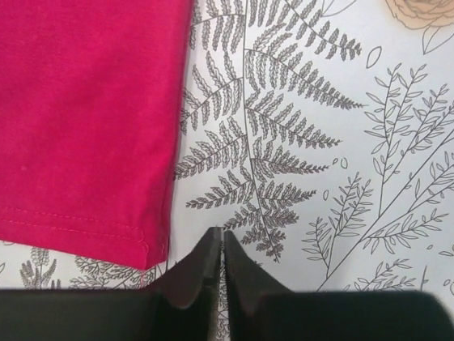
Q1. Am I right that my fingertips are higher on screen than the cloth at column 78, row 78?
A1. No

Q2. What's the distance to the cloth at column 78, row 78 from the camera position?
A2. 5.5 inches

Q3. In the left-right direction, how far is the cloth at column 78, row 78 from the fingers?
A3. Left: 2.5 inches

